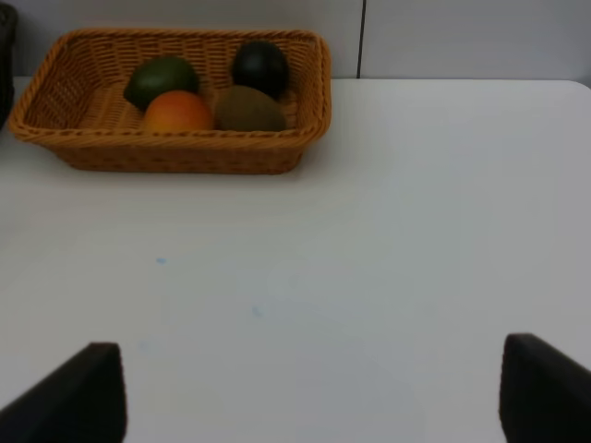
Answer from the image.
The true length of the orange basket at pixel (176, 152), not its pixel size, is 29.2 centimetres.
